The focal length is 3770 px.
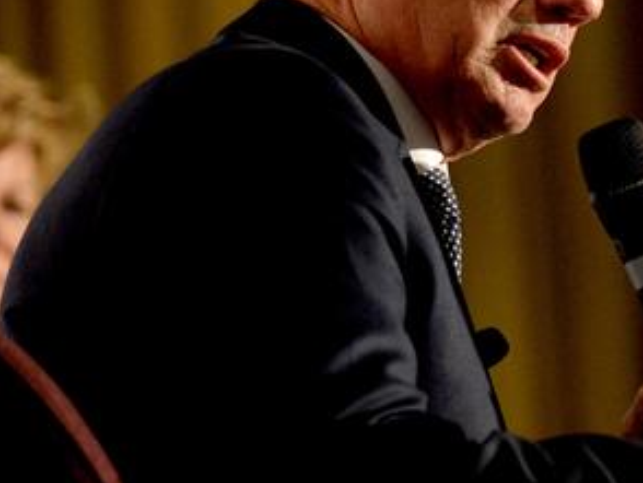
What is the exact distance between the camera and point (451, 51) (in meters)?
2.88

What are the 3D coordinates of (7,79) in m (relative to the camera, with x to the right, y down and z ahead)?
(-0.52, -0.27, 6.23)

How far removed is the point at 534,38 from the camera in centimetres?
294

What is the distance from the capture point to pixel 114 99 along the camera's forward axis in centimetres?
843

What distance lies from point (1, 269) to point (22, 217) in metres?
0.20

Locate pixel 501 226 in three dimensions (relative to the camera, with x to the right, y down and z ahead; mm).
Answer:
(371, -31, 7760)

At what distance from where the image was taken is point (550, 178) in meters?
7.71

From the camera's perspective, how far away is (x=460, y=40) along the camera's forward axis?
288 cm

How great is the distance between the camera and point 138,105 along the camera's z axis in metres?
2.34

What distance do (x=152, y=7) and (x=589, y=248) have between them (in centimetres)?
131

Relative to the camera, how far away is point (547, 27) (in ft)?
9.67

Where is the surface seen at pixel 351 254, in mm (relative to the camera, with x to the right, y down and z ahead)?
(17, 8, 2179)

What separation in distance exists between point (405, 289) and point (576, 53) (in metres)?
5.30

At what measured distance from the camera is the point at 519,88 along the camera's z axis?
2941 millimetres

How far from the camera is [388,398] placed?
6.94 ft
